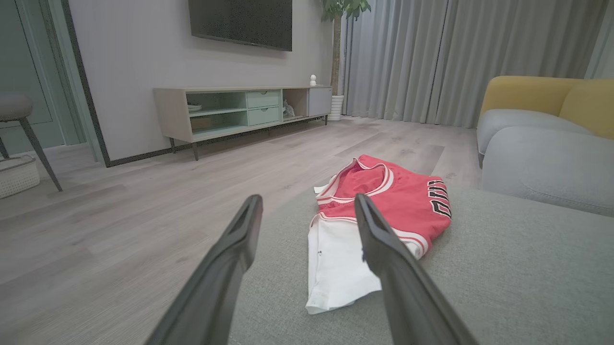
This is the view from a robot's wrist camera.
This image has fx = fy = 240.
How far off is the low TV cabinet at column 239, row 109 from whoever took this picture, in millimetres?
1965 mm
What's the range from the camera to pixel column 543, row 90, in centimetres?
204.3 cm
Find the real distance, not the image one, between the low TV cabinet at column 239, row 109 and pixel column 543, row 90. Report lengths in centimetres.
275.1 cm
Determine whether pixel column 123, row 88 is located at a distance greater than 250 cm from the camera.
no
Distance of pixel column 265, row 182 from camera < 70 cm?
no
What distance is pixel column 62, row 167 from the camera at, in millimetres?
1609 mm
